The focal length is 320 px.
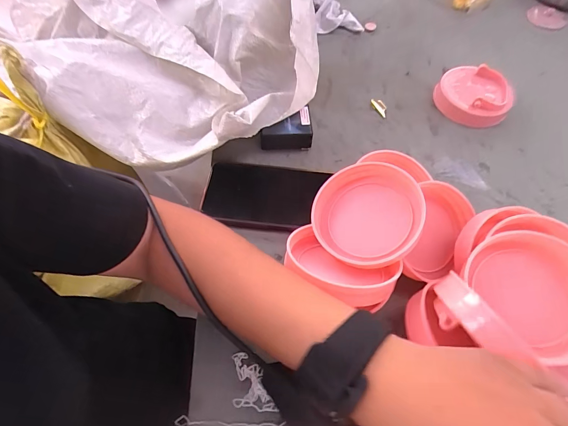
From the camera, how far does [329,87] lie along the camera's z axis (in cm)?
43.8

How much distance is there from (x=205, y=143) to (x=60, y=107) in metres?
0.200

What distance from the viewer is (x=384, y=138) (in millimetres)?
408

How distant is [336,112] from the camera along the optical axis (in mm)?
432

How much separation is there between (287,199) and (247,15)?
0.819 feet

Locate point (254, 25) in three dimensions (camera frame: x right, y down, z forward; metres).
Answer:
(-0.040, -0.252, 0.431)

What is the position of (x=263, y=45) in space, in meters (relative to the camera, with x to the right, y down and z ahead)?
(-0.028, -0.228, 0.437)

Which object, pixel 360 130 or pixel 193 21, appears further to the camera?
pixel 193 21

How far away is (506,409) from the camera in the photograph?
0.157 metres

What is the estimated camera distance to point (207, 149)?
374 millimetres

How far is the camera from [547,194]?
1.209 ft

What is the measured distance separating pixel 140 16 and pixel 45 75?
0.498 ft

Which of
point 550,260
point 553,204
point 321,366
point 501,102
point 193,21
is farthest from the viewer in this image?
point 193,21

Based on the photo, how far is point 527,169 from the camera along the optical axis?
382 millimetres

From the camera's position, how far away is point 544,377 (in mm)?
187

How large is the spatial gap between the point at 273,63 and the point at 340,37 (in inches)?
5.88

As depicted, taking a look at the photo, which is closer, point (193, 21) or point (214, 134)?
point (214, 134)

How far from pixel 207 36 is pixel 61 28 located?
1.136ft

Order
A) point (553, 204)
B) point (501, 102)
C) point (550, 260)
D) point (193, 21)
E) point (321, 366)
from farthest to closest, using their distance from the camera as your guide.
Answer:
point (193, 21), point (501, 102), point (553, 204), point (550, 260), point (321, 366)

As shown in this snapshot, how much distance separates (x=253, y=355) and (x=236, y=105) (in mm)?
280

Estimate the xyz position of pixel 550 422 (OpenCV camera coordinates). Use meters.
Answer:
(0.135, 0.106, 0.163)

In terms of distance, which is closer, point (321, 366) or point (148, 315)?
point (321, 366)

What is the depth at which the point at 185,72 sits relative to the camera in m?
0.425
